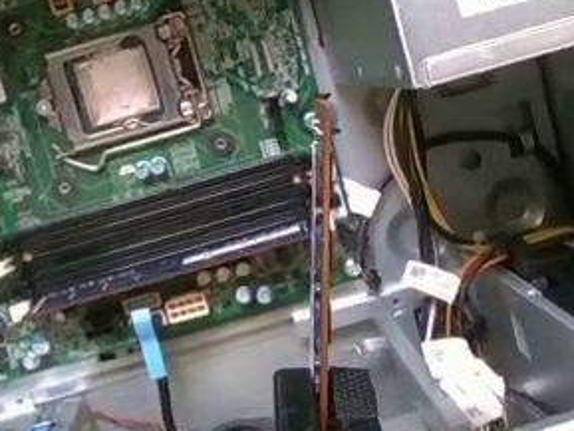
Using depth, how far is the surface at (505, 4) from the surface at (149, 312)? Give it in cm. 21.4 cm.
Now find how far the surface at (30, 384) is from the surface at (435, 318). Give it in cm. 19.7 cm.
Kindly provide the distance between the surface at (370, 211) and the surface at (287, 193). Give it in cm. 4.3 cm.
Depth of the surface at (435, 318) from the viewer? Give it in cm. 36.9 cm.
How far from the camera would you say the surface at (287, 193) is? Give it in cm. 36.0 cm.
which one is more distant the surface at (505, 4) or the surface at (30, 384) The surface at (30, 384).
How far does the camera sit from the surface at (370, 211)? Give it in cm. 37.5 cm.
